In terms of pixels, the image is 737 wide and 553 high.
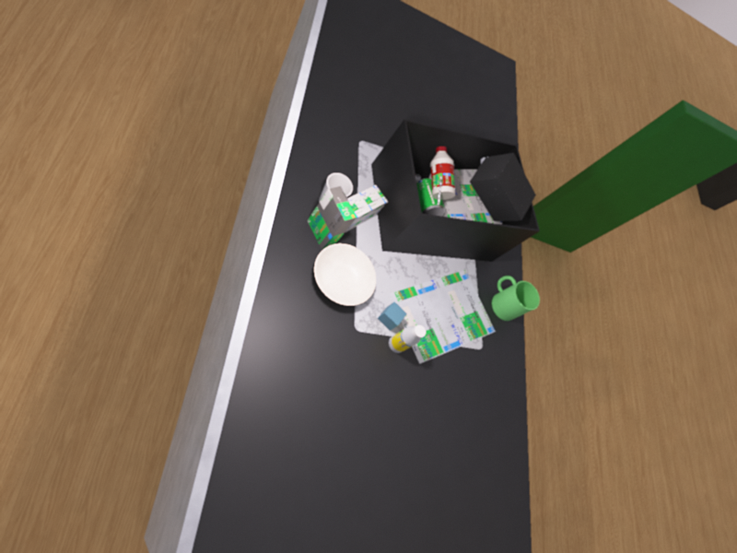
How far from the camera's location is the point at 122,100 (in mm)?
2065

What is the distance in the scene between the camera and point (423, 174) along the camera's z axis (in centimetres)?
159.0

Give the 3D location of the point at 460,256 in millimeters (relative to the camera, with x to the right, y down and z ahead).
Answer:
(285, -62, 1507)

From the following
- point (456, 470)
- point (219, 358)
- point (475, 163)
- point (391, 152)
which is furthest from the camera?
point (475, 163)

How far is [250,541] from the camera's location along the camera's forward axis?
3.257 feet

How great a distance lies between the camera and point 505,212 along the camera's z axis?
138.0 cm

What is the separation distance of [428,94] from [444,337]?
91.6 cm

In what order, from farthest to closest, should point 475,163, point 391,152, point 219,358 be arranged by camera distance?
point 475,163 → point 391,152 → point 219,358

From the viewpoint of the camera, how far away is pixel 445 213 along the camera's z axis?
1.444 metres

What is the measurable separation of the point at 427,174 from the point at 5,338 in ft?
4.842

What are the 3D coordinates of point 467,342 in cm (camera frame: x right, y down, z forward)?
(28.8, 19.2, 141.2)

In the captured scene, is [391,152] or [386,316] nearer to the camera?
[386,316]

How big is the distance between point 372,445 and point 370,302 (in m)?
0.370

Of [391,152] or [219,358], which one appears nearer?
[219,358]

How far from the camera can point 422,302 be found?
4.587ft

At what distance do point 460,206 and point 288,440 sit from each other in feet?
2.691

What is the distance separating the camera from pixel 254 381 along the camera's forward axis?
44.01 inches

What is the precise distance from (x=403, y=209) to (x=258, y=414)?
635 millimetres

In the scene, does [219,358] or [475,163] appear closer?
[219,358]

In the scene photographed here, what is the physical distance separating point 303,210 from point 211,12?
1.710m

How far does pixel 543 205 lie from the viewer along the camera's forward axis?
2578mm

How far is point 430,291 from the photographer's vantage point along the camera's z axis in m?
1.426

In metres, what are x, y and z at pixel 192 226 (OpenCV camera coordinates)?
(-0.721, -0.205, 1.983)
